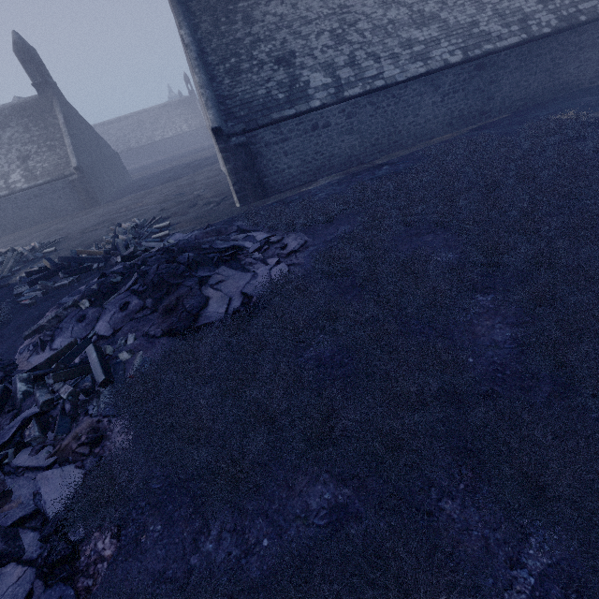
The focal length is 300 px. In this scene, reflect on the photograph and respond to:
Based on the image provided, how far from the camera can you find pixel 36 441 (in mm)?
4523

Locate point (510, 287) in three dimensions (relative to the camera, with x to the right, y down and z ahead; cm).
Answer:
(338, -19, 480)

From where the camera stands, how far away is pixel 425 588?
2.31 m

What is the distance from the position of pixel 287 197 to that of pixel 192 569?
12.4m

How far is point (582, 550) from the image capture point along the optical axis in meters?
2.42

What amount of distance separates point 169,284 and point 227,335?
121 inches

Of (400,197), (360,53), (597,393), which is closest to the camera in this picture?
(597,393)

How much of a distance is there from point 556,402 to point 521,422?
0.44 metres

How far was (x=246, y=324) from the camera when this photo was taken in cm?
585

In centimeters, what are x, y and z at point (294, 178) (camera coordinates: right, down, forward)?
(-24, -571, 1412)

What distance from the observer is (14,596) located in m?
3.03

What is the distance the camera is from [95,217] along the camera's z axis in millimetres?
21500

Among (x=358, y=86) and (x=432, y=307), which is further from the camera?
(x=358, y=86)

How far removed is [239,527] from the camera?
318cm

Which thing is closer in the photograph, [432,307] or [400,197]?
[432,307]

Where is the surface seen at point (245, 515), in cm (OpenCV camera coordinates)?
(-59, 235, 326)

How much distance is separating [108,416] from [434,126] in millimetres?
17328

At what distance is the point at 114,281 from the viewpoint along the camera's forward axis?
8000mm

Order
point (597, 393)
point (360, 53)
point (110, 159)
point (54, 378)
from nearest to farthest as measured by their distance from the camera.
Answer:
1. point (597, 393)
2. point (54, 378)
3. point (360, 53)
4. point (110, 159)

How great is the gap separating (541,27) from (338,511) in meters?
21.3

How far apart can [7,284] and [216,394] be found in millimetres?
14159

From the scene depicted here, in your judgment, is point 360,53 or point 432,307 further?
point 360,53

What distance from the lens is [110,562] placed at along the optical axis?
3219mm
